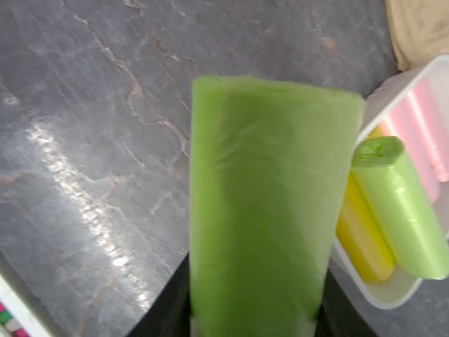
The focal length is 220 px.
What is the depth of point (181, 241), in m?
0.196
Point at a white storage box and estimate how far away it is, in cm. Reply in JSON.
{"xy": [444, 72], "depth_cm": 24.7}
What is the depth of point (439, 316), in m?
0.347
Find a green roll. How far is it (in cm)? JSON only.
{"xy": [384, 170], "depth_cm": 17.9}
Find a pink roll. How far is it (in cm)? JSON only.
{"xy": [427, 123], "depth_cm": 25.2}
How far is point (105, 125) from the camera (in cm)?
17.4
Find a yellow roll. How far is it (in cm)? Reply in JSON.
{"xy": [358, 232], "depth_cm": 21.2}
